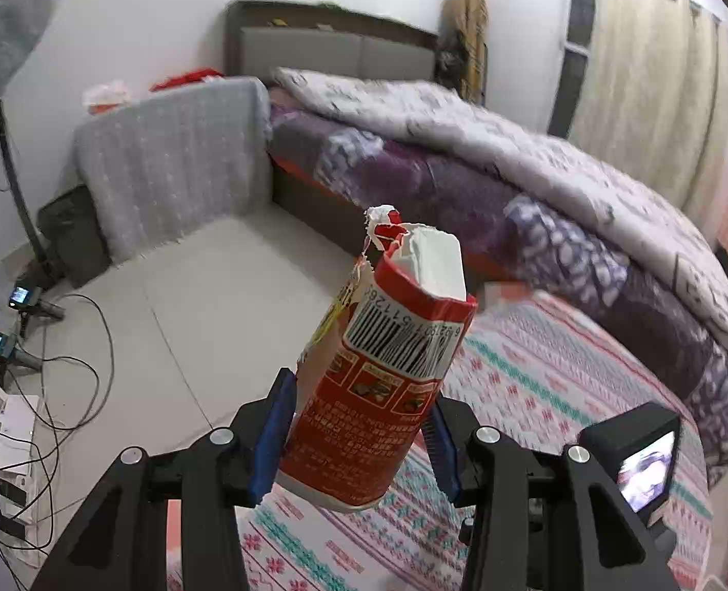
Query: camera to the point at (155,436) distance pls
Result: Approx. 47.5 cm
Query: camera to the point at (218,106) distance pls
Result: Approx. 81.4 cm
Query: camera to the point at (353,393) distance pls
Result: Approx. 8.8 cm
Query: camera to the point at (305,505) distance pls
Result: Approx. 22.8 cm
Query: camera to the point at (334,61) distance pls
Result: Approx. 131.3 cm
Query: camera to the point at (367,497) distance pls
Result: Approx. 9.5 cm
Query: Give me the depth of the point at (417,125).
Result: Approx. 76.0 cm
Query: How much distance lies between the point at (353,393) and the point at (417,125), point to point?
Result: Approx. 84.5 cm
